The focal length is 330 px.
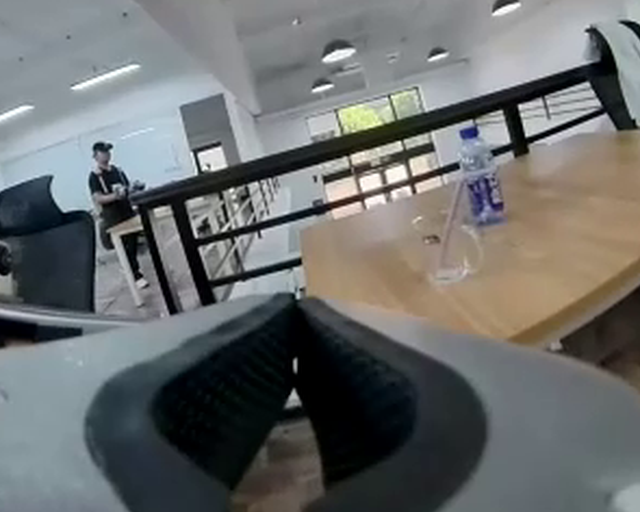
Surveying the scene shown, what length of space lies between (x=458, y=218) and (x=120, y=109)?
19.634 ft

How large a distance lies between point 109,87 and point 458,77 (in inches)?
289.73

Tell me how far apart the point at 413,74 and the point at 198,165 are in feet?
16.401

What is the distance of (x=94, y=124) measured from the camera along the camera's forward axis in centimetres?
469.8

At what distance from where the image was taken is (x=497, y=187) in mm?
654

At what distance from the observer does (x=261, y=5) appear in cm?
418.6

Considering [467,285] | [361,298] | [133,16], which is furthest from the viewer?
[133,16]

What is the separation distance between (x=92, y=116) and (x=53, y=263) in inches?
213.70

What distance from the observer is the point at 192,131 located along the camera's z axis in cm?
512.8

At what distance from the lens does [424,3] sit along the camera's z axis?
5.225 m

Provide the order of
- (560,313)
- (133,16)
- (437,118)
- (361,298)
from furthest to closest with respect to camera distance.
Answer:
(133,16)
(437,118)
(361,298)
(560,313)

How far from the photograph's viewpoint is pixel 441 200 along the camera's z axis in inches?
38.30

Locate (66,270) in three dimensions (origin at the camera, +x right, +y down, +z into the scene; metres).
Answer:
(-0.804, 0.101, 0.927)

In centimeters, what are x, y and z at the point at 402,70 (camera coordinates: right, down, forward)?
(191.3, -391.9, 630.2)

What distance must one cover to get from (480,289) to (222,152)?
5.478 m

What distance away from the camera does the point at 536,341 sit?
1.241 ft

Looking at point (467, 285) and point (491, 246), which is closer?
point (467, 285)

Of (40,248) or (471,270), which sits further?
(40,248)

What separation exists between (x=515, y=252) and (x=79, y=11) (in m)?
5.065

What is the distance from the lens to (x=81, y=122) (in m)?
4.631

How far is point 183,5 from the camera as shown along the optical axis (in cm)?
175.8

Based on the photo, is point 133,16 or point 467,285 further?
point 133,16

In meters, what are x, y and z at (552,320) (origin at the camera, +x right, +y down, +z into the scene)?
(0.274, 0.093, 0.373)
